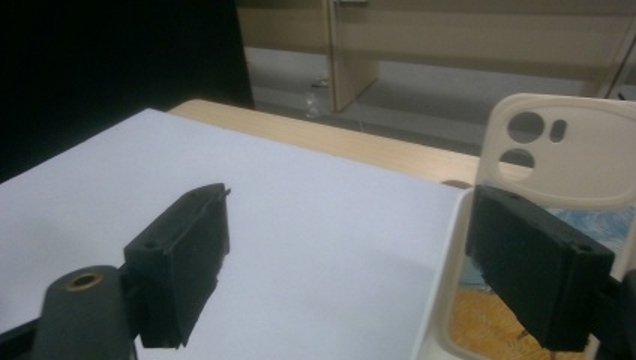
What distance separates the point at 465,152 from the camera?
1.497 metres

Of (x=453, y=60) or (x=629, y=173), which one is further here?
(x=453, y=60)

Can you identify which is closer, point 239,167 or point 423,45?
point 239,167

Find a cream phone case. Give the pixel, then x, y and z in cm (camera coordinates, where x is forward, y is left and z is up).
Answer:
(563, 150), at (17.9, -13.6, 1.6)

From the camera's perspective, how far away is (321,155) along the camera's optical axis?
435 millimetres

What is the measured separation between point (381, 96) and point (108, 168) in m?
1.781

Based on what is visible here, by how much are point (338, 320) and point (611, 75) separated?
1.518m

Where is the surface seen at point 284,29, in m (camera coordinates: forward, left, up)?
(1.787, 0.184, 0.831)

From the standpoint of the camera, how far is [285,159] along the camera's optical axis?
1.434 feet

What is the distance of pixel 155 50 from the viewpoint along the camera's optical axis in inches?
46.94

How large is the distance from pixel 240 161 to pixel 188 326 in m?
0.383

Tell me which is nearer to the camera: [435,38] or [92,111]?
[92,111]

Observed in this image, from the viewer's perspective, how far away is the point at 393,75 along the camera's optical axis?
2.246 m

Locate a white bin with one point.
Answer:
[450,263]

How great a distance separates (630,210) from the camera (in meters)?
0.169

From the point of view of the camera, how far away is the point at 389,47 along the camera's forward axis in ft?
5.133

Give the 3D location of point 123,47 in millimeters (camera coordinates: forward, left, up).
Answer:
(1079, 647, 444)

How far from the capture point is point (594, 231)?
176 millimetres

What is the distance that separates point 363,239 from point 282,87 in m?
2.109
